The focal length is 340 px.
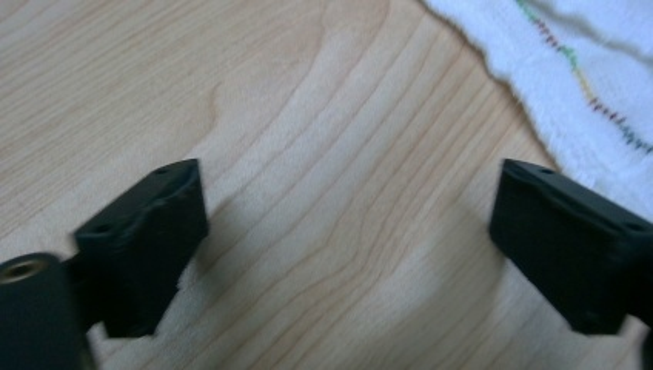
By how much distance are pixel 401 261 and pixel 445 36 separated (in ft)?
0.288

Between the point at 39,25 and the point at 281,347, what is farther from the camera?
the point at 39,25

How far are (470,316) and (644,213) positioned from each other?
63mm

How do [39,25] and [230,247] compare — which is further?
[39,25]

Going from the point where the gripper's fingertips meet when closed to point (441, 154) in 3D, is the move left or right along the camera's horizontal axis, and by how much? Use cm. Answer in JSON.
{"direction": "right", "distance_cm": 2.7}

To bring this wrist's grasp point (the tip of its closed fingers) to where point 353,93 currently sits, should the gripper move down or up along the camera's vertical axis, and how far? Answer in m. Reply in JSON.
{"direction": "up", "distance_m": 0.034}

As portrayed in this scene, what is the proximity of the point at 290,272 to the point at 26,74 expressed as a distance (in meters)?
0.118

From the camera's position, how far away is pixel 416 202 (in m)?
0.102

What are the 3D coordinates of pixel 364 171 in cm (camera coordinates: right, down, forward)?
(1.2, -0.4, 10.6)

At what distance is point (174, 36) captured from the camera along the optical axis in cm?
12.6

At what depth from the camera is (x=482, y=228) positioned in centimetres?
9.9

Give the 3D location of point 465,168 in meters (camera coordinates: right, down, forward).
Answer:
(0.044, -0.005, 0.106)

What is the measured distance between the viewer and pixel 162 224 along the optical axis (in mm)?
70

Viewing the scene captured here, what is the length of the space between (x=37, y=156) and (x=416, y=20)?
0.141 meters

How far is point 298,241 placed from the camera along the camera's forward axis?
0.097 metres

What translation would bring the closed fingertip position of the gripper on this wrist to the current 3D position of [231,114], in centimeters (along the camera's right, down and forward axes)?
(-4.2, -2.6, 0.1)

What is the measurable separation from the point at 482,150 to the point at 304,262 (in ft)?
0.222

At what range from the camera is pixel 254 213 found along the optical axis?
100 mm

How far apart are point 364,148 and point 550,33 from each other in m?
0.090

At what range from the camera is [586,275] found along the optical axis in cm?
6.3

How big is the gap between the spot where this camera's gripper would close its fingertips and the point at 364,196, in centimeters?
0.9

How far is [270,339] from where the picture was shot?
87 millimetres

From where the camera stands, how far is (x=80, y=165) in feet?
0.345

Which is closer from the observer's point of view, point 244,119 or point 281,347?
point 281,347

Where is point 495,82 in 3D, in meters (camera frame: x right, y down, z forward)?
(0.060, -0.037, 0.119)
